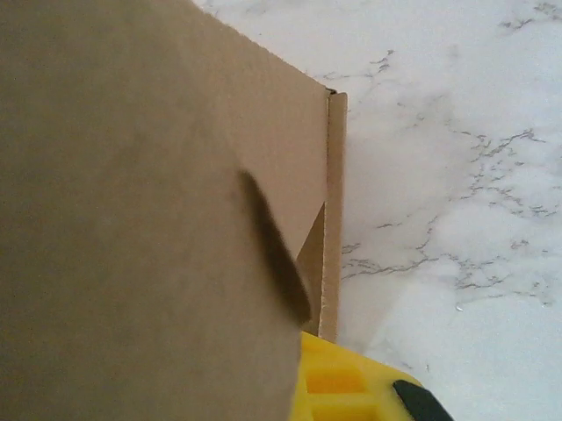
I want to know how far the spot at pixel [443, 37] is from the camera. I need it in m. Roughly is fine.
0.21
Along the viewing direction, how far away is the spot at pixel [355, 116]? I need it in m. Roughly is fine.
0.21
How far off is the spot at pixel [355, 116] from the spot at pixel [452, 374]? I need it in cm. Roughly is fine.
15
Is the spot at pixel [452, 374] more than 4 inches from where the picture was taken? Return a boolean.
true
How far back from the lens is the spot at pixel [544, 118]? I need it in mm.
189
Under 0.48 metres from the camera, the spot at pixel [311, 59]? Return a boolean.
true
